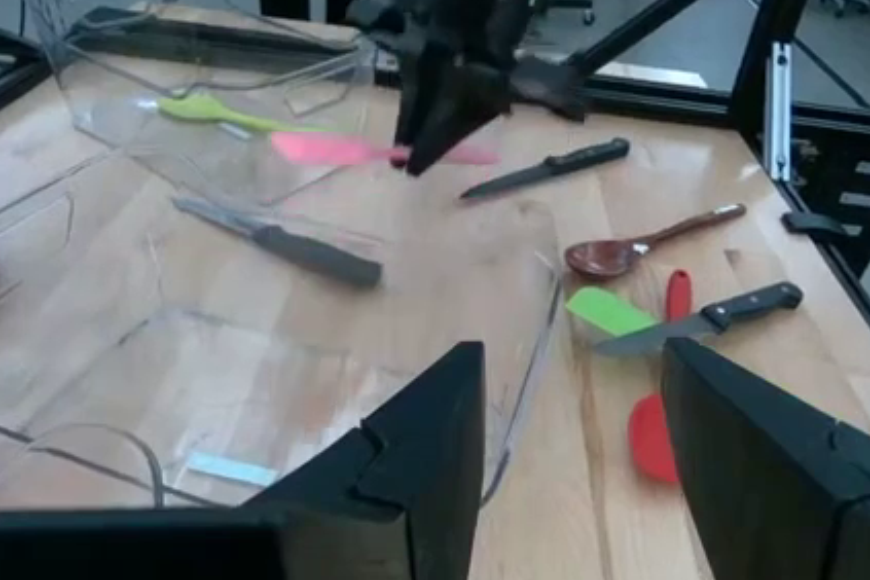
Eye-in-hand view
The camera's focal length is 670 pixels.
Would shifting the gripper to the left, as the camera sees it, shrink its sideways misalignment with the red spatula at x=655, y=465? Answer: No
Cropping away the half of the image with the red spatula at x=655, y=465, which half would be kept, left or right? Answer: Left
